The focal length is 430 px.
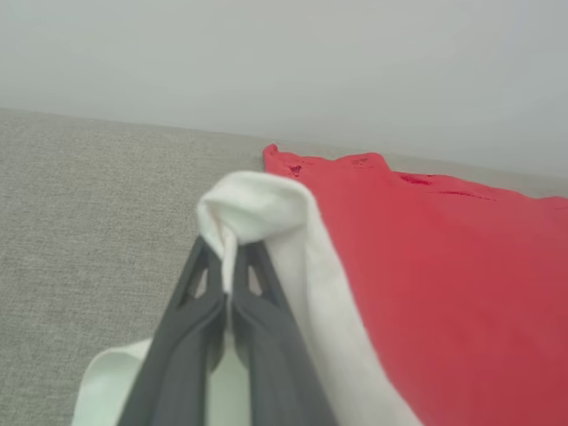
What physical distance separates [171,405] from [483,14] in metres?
0.603

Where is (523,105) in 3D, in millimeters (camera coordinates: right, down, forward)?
(334, -151, 617)

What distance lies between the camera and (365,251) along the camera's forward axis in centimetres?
28.3

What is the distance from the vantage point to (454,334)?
24.2 cm

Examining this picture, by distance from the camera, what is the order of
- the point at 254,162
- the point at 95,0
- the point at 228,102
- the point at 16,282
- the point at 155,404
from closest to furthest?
1. the point at 155,404
2. the point at 16,282
3. the point at 254,162
4. the point at 95,0
5. the point at 228,102

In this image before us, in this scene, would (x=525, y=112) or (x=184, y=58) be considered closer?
(x=184, y=58)

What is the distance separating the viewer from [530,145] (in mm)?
660

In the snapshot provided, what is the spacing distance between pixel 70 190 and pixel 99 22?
11.95 inches

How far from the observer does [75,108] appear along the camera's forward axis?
21.32 inches

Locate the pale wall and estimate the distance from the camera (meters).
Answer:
[216,14], 0.493 meters

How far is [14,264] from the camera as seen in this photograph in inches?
8.49

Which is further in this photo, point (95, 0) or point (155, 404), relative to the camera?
point (95, 0)

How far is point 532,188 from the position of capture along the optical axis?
0.428m

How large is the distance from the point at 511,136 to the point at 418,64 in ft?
0.645

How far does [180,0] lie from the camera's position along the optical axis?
1.571 ft

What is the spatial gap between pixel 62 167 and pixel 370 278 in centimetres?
22.8

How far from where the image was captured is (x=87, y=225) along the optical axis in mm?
250

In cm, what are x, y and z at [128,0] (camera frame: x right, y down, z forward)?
(-17.9, -24.6, 47.2)
